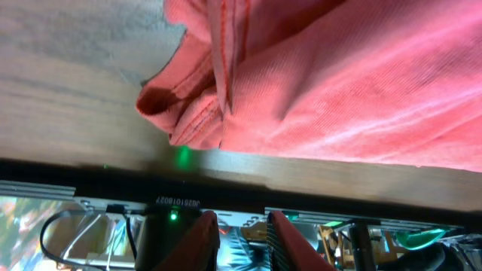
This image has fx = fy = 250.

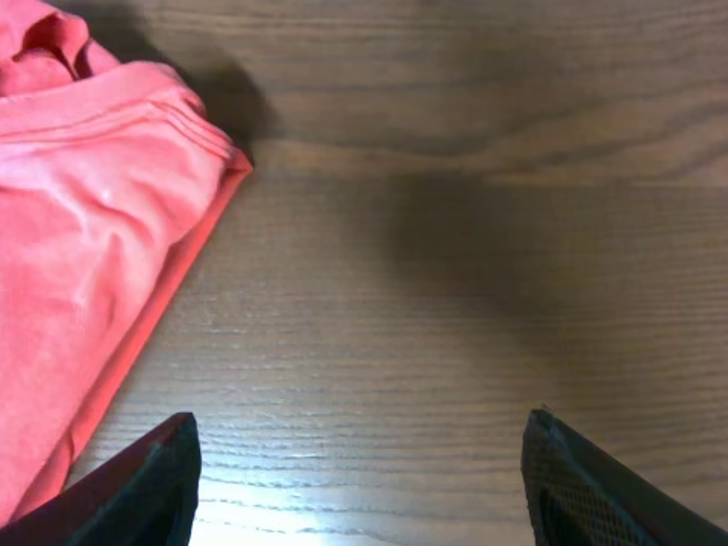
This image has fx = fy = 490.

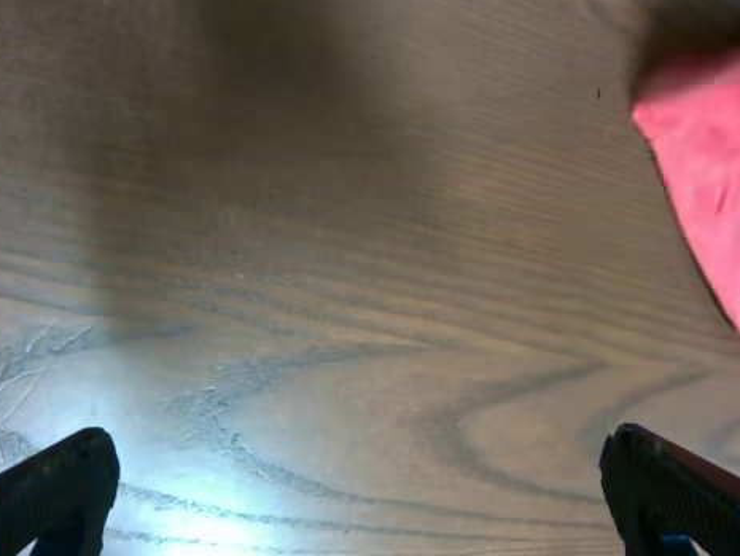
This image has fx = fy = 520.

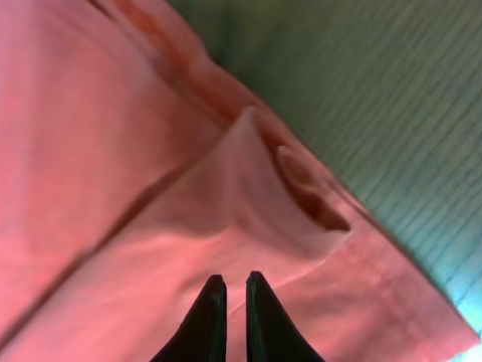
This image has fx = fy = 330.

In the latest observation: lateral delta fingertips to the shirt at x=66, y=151 9.1cm to the left
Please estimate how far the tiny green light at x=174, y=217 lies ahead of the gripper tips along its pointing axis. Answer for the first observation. 12.4cm
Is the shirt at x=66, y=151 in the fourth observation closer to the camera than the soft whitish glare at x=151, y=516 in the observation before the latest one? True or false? true
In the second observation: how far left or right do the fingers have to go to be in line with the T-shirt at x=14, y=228 15.5cm to the left
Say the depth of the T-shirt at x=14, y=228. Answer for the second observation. 21.9cm
